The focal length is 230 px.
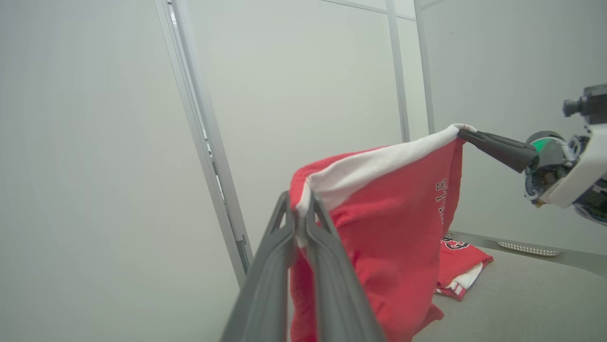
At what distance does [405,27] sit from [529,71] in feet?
2.069

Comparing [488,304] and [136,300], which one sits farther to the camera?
[136,300]

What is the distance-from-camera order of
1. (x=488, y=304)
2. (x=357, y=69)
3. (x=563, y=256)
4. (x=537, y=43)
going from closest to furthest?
(x=488, y=304) < (x=563, y=256) < (x=537, y=43) < (x=357, y=69)

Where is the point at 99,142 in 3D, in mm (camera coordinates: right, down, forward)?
(-441, -85, 484)

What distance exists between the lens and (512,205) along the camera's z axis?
80.0 centimetres

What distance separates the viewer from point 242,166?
2.326 ft

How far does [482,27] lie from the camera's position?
0.701 meters

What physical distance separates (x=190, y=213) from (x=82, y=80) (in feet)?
1.205

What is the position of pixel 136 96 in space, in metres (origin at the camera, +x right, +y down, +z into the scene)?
(-0.389, -0.199, 0.523)

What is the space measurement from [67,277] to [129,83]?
433 mm

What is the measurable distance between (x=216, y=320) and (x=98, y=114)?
23.63 inches

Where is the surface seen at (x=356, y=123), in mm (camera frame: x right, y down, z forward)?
(235, -264, 1039)

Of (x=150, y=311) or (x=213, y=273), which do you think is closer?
(x=150, y=311)

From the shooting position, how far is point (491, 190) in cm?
84.4

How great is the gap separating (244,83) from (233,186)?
31.0cm

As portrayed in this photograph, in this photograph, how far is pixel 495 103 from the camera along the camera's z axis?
75.2cm

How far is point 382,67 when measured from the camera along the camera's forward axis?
111.4 centimetres

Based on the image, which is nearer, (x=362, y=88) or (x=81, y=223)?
(x=81, y=223)

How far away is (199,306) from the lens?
2.051 feet

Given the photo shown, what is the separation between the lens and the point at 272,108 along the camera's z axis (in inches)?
29.93

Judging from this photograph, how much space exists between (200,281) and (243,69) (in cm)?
61.9

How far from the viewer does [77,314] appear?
45.8 cm

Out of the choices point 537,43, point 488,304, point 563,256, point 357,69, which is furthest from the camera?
point 357,69
